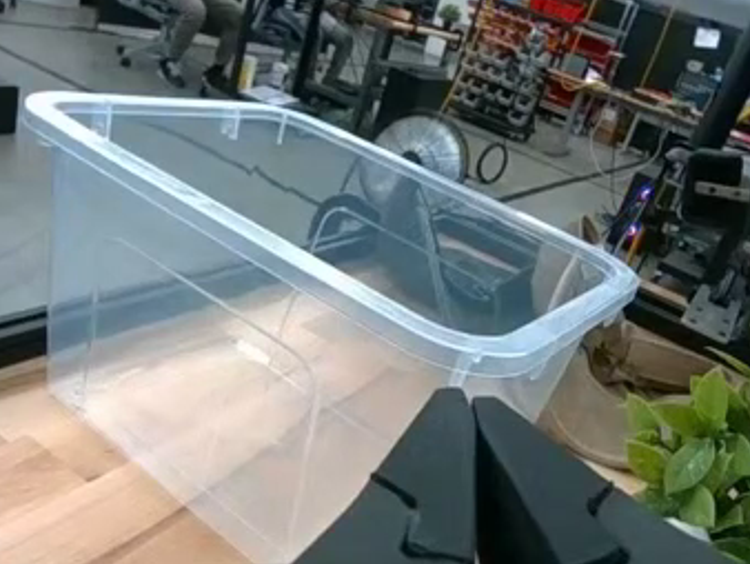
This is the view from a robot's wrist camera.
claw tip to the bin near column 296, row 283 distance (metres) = 0.164
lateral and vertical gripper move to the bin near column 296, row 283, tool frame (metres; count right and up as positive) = (-0.053, -0.029)
